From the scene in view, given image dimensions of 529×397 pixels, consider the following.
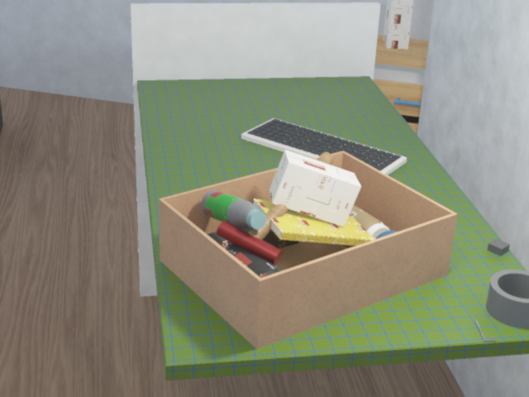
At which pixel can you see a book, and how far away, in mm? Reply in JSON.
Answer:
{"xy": [314, 227], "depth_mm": 1445}

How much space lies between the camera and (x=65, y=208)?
314.0cm

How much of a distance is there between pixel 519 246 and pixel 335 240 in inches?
26.64

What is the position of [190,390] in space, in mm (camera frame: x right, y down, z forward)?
(-193, 500, 2271)

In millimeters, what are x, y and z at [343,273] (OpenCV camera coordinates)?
(122, 116, 1347)

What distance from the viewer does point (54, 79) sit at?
414.7 centimetres

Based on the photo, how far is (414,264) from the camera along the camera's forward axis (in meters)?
1.443

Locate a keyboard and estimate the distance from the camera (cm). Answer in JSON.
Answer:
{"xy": [318, 144], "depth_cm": 195.9}

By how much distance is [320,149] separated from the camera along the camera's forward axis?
1.934 meters

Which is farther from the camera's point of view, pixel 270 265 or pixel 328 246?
pixel 328 246

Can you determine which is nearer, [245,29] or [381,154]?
[381,154]

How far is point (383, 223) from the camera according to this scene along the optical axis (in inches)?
61.34

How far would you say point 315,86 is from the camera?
2.354 m

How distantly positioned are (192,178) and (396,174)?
0.436 meters

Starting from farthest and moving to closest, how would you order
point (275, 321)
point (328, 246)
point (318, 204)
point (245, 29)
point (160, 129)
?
point (245, 29) → point (160, 129) → point (328, 246) → point (318, 204) → point (275, 321)

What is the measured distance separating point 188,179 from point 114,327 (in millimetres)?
850

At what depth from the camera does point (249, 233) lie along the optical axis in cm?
140.3

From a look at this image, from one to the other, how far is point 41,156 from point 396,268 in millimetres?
2406

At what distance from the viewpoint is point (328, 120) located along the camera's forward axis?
7.011ft
